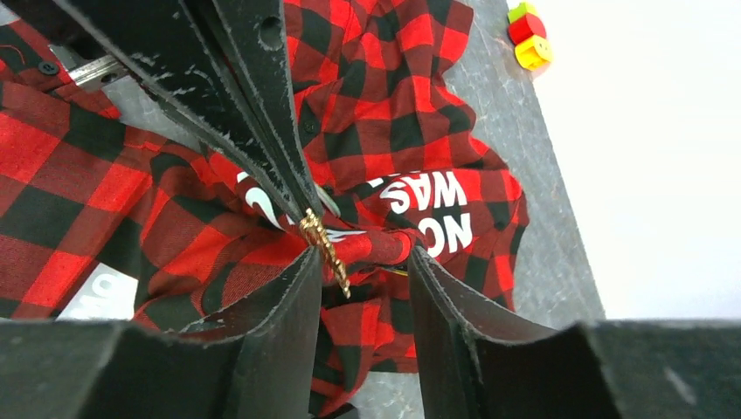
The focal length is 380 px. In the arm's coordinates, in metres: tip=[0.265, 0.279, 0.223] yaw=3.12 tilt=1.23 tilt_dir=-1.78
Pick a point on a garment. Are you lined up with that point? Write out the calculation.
Garment: at (199, 230)
Where the gripper would land if lowered vertically: (343, 260)
Offset right in the picture ≈ -0.053 m
Offset up in the picture ≈ 0.029 m
Picture right, in the arm's axes = (cos(yaw), sin(yaw)) = (cos(3.12), sin(3.12)) = (-1.000, 0.022)
Picture up, in the arm's axes = (-sin(yaw), cos(yaw)) = (-0.022, -1.000)
Move = offset right × picture right + offset up × picture up = -0.053 × (-1.000, 0.022) + 0.029 × (-0.022, -1.000) = (0.052, -0.030) m
Goal = tip + move = (0.265, 0.279) + (0.052, -0.030) = (0.317, 0.249) m
Distance to move = √(0.052² + (-0.030)²) = 0.060 m
Lined up (within 0.02 m)? 0.060 ≥ 0.02, so no
